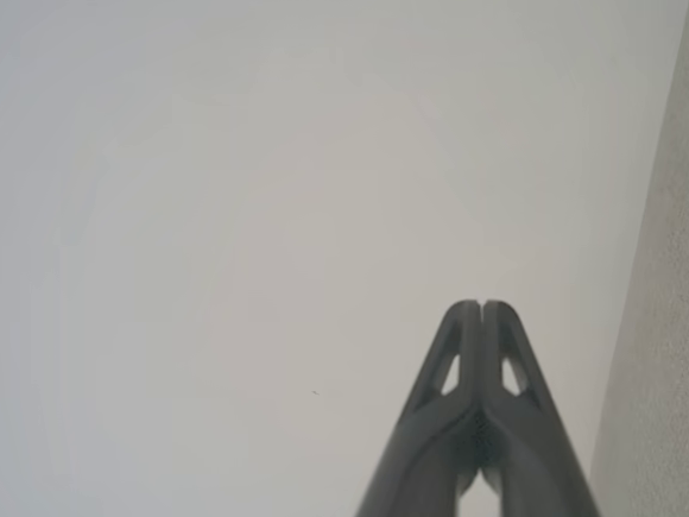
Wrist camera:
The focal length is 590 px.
When point (669,348) and point (240,103) are compared by distance to the camera, the closer is point (669,348).
Checking point (6,371) against point (209,32), the farther from the camera turns out to be point (6,371).
The distance from point (669,348) to point (40,125) is 542 millimeters.
The z-distance from the camera to point (78,365) is 708 millimeters.
The distance between the lens and point (40,125) is 569 millimeters.
The camera is separated from point (215,257) by 633 millimeters.
